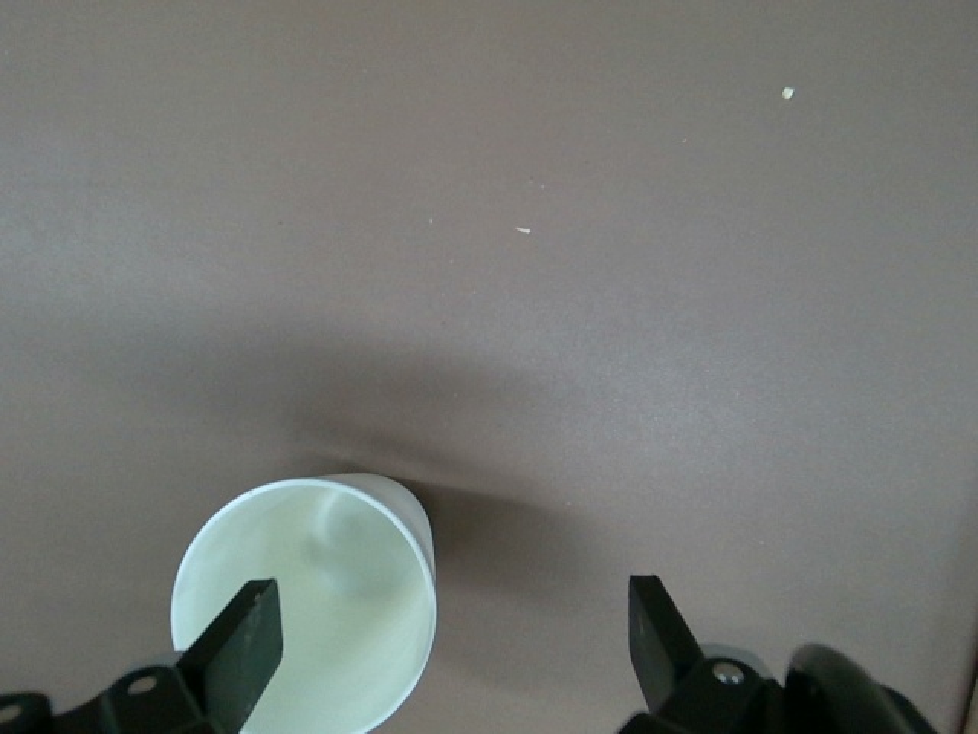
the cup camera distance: 0.248 m
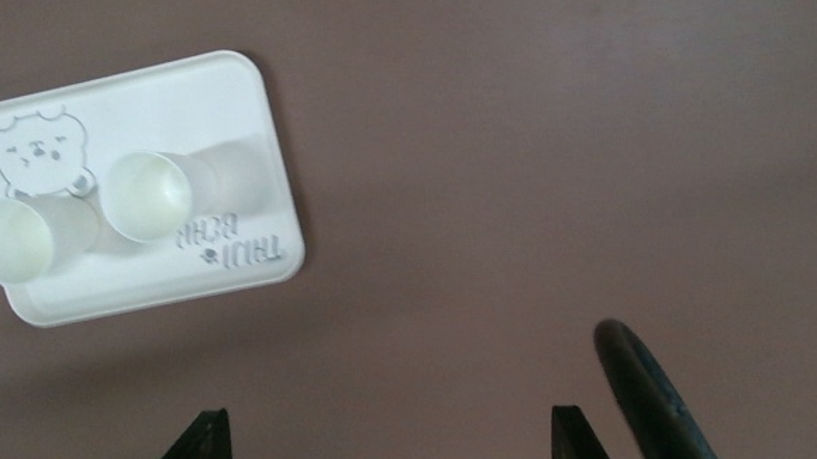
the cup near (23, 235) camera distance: 0.457 m
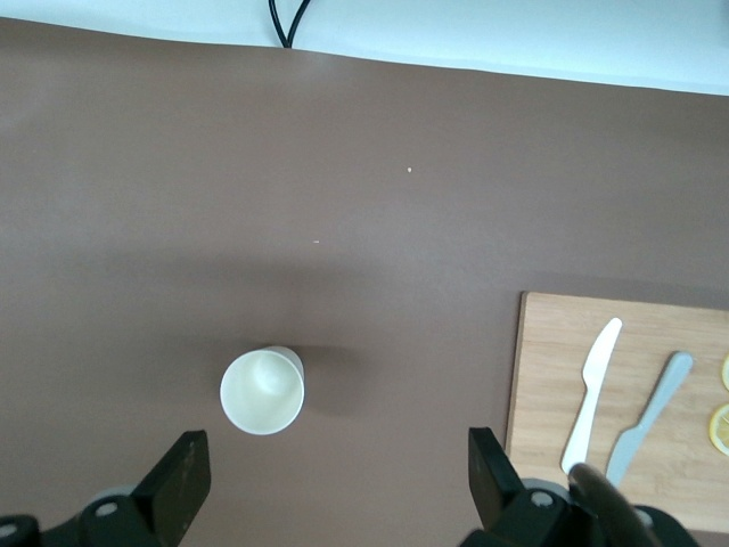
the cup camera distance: 0.477 m
